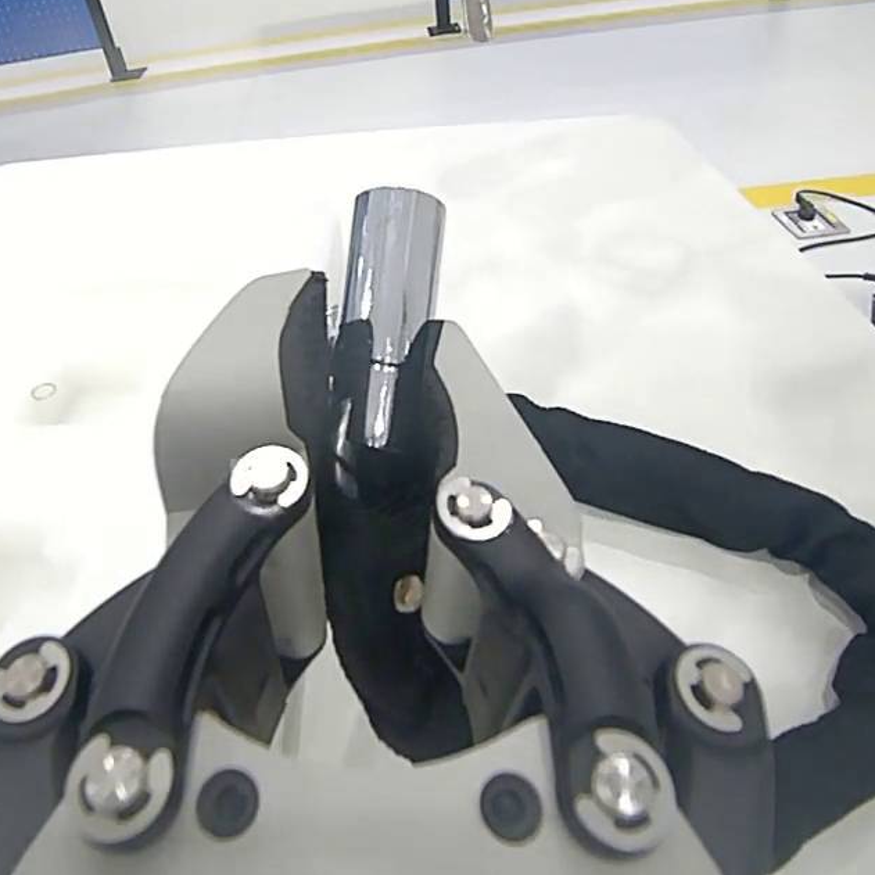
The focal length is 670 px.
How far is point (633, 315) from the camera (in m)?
0.356
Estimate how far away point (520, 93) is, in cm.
230.5
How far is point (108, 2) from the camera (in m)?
2.818
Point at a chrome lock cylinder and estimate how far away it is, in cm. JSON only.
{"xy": [393, 250], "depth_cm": 12.9}
